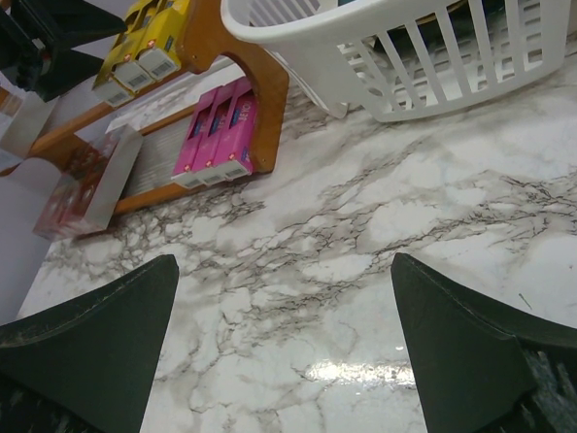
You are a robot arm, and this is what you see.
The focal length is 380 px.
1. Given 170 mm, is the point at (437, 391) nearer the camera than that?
Yes.
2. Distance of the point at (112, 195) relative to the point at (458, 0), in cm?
56.5 cm.
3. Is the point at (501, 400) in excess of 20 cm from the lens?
No.
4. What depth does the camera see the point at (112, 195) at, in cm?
63.0 cm.
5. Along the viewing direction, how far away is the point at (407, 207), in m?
0.353 m.
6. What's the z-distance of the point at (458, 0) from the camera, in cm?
25.6 cm.
